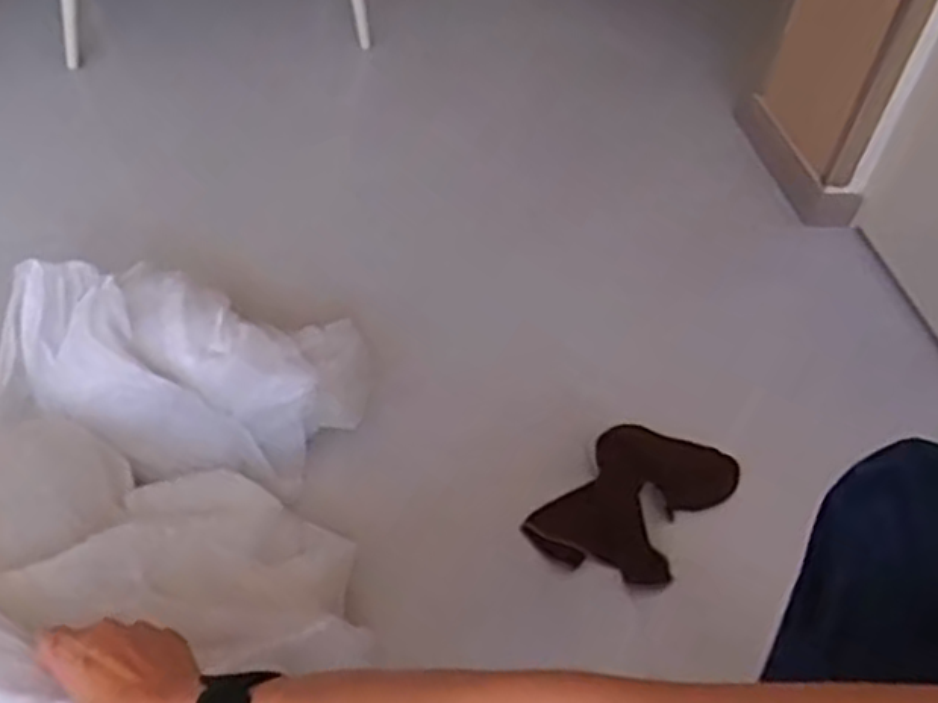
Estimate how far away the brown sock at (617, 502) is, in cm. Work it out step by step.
Opposite edges: (668, 436), (572, 570)
True size ≈ 17.2 cm
Size in pixels = √((668 - 572)² + (570 - 436)²) = 165 px
Focal length ≈ 960 px
Depth = focal length × true size / size in pixels = 960 × 17.2 / 165 = 100.1 cm
